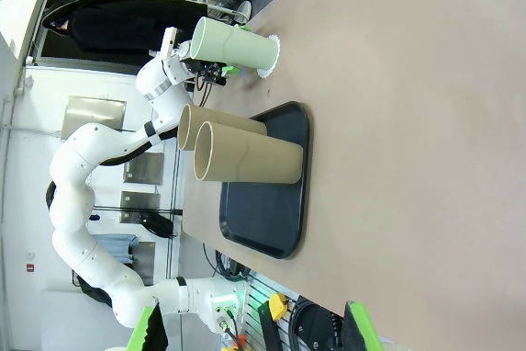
Ignore everything else; how wide is the tan cup at pixel 229,154? In m, please. Close to 0.071 m.
Estimate the distance between the camera and the tan cup at pixel 229,154. In m, please. Roughly 0.444 m from the viewpoint.
Give me a length estimate for the tan cup at pixel 229,154. In m, please. I'd guess 0.167 m.
